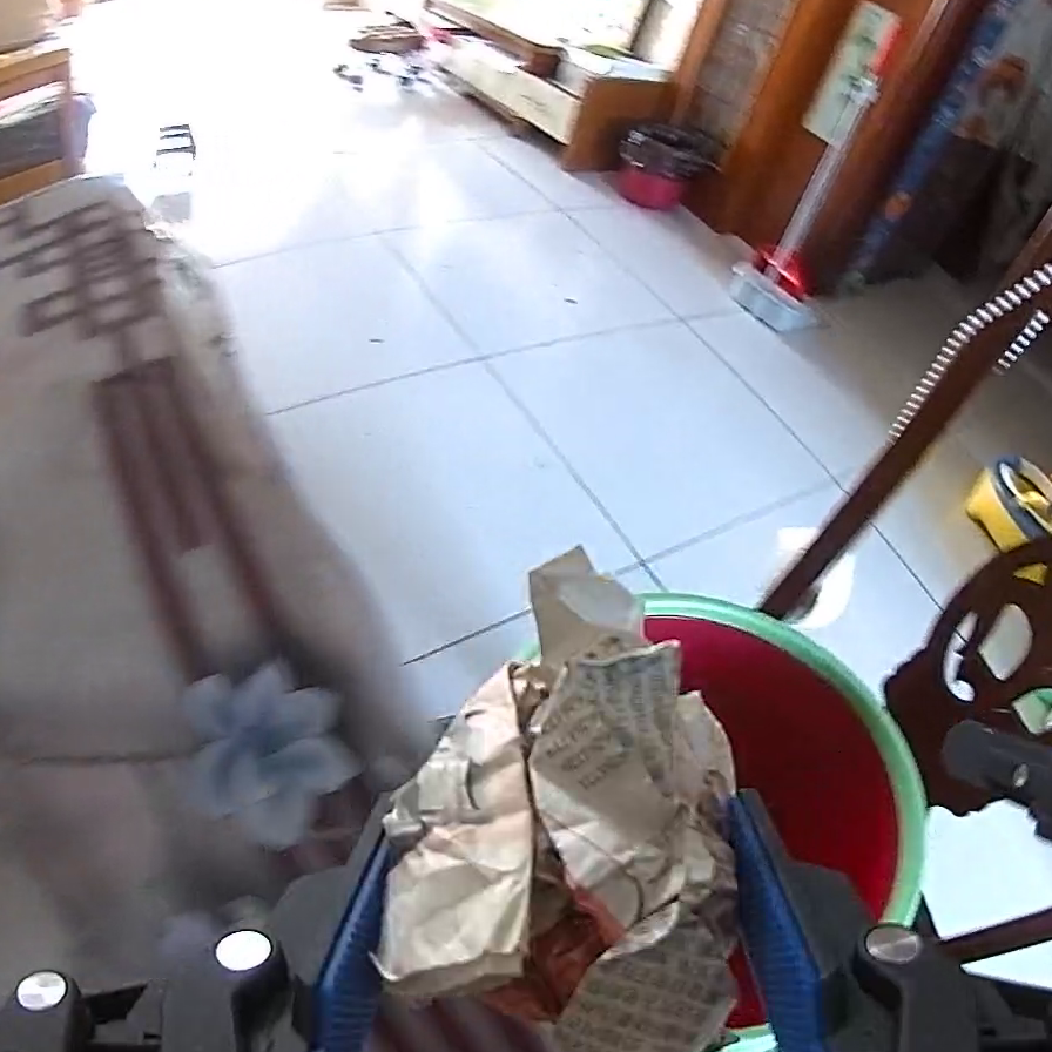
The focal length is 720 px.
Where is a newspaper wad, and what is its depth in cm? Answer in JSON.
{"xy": [561, 882], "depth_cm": 9.1}
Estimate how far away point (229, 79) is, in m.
2.159
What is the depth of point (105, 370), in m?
0.289
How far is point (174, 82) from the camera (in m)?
2.090
